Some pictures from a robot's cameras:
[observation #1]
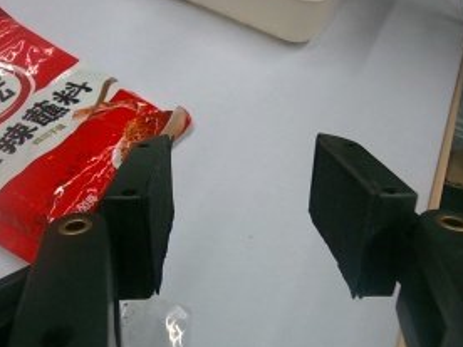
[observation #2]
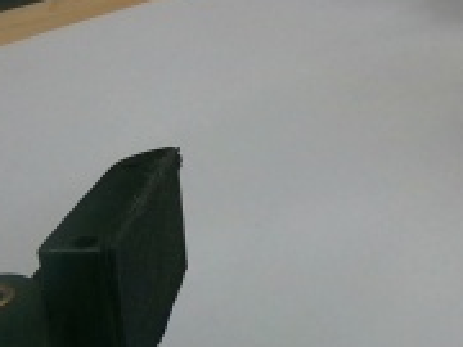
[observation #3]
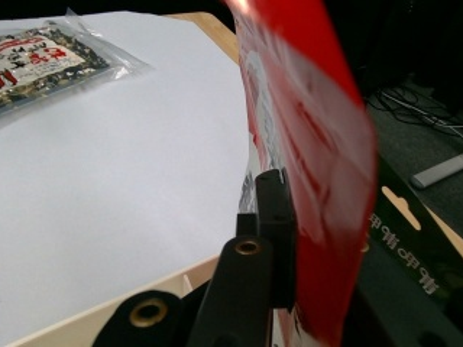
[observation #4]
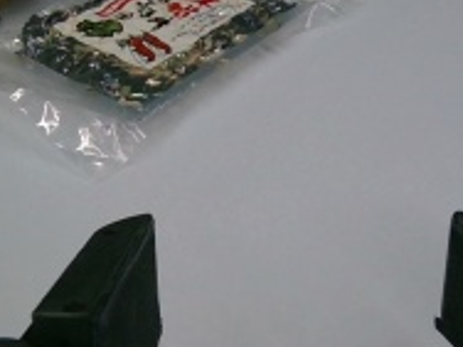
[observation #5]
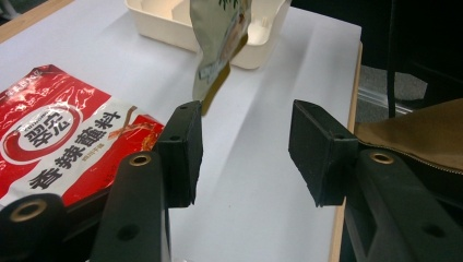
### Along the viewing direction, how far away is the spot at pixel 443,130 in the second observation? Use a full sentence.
Judging by eye, the spot at pixel 443,130 in the second observation is 13.4 inches from the camera.

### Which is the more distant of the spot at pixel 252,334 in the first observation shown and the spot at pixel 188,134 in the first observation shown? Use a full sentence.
For the spot at pixel 252,334 in the first observation shown versus the spot at pixel 188,134 in the first observation shown, the deeper object is the spot at pixel 188,134 in the first observation shown.

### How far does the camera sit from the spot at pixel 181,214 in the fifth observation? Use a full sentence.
Seen from the camera, the spot at pixel 181,214 in the fifth observation lies at a depth of 9.0 inches.

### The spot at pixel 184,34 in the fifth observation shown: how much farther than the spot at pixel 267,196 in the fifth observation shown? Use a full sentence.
The depth gap between the spot at pixel 267,196 in the fifth observation shown and the farther spot at pixel 184,34 in the fifth observation shown is 3.6 inches.

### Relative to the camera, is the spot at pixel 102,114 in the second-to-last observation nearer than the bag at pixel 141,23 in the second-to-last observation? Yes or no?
yes

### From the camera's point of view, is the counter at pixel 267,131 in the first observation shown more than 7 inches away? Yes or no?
yes

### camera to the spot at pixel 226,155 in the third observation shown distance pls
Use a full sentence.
The estimated depth of the spot at pixel 226,155 in the third observation shown from the camera is 14.7 inches.

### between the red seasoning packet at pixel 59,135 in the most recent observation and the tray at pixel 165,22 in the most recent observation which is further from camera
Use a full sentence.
In terms of distance to the camera, between the red seasoning packet at pixel 59,135 in the most recent observation and the tray at pixel 165,22 in the most recent observation the larger belongs to the tray.

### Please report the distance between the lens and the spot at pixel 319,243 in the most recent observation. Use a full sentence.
The spot at pixel 319,243 in the most recent observation lies at roughly 8.8 inches from the camera.

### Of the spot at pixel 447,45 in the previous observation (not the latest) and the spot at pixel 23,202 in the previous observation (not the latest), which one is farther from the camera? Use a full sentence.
Between the spot at pixel 23,202 in the previous observation (not the latest) and the spot at pixel 447,45 in the previous observation (not the latest), the greater distance from the camera belongs to the spot at pixel 447,45 in the previous observation (not the latest).

